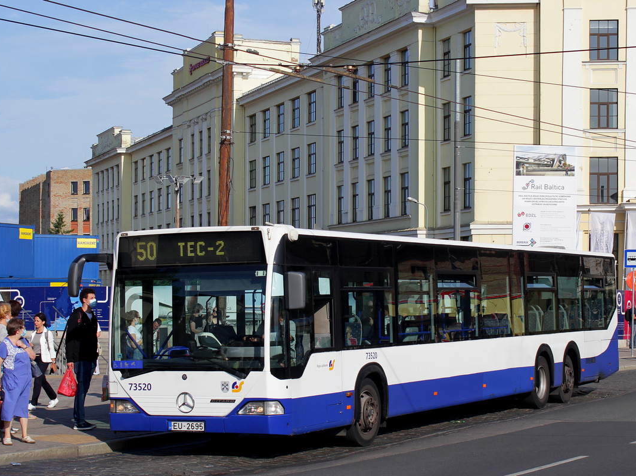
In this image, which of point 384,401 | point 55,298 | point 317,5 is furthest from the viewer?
point 317,5

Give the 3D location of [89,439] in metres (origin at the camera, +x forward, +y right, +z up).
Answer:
(11.24, -2.90, -2.56)

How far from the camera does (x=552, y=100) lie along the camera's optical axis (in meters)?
40.1

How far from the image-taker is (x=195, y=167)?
6720 centimetres

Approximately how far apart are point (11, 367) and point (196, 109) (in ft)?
189

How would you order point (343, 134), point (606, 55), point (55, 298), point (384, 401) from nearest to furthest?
point (384, 401)
point (55, 298)
point (606, 55)
point (343, 134)

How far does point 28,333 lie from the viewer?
26.6 m

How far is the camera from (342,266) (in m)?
10.9

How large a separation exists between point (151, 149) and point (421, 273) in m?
69.0

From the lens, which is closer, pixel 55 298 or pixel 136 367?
pixel 136 367

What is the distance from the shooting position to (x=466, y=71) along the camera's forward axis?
41282 millimetres

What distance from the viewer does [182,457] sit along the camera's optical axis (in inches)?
416

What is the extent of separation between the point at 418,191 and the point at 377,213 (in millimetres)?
3945

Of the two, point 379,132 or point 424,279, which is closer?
point 424,279

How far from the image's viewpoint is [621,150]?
133ft

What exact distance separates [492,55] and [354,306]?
3213 centimetres

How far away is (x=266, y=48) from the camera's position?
61.6 meters

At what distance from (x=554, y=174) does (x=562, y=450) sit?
84.4 ft

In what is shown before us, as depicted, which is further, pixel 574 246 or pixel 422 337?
pixel 574 246

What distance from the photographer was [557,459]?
9917 millimetres

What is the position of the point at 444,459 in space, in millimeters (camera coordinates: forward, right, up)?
(10020, 1445, -2528)

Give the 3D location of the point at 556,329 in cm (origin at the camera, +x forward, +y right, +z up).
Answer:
(1596, 433, -166)

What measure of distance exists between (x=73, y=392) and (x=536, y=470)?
246 inches
